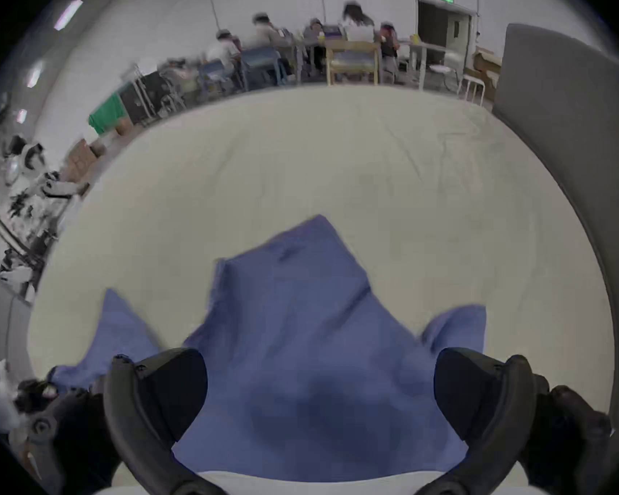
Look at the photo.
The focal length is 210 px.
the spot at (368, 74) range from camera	181 cm
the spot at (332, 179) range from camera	33 cm
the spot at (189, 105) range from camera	278 cm
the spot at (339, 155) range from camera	37 cm
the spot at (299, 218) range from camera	29 cm
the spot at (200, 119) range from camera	72 cm
